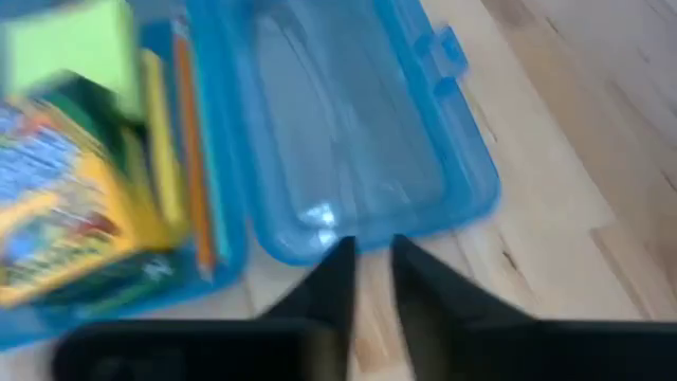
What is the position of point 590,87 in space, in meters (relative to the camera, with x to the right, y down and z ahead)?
(0.171, -0.073, 0.234)

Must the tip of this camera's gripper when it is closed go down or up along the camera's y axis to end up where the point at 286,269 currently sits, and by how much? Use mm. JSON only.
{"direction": "down", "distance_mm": 25}

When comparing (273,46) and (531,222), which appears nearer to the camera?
(531,222)

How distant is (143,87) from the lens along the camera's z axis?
8.42 inches

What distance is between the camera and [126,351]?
3.3cm

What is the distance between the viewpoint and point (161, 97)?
0.225 metres

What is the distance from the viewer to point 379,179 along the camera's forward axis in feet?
0.696

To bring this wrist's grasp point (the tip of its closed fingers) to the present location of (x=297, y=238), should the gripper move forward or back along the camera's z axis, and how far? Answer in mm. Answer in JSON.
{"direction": "forward", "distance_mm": 77}

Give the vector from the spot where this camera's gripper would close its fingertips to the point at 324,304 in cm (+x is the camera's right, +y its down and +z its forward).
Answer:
(-1.4, 0.2, -4.6)

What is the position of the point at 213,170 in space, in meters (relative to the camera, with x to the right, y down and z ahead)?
(-0.079, -0.014, 0.208)

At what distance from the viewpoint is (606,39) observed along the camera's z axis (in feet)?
0.810

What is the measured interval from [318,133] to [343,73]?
0.050 m

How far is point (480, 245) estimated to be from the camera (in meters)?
0.199

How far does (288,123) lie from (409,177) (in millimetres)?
87

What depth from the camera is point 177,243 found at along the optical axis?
0.626 feet

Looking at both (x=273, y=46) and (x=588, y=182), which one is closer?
(x=588, y=182)

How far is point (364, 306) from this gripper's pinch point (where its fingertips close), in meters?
0.091

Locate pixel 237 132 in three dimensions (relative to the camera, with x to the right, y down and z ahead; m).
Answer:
(-0.059, -0.034, 0.191)

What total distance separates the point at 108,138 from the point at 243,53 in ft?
0.343

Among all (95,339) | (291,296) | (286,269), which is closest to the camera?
(95,339)

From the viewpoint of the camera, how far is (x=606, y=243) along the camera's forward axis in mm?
199

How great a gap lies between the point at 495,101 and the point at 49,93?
258 millimetres

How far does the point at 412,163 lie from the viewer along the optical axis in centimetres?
21.6

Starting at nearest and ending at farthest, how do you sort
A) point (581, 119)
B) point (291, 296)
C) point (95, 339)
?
point (95, 339) < point (291, 296) < point (581, 119)

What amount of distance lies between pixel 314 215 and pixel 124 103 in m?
0.126

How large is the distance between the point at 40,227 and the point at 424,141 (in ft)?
0.684

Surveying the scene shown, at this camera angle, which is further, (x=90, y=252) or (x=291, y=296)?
(x=90, y=252)
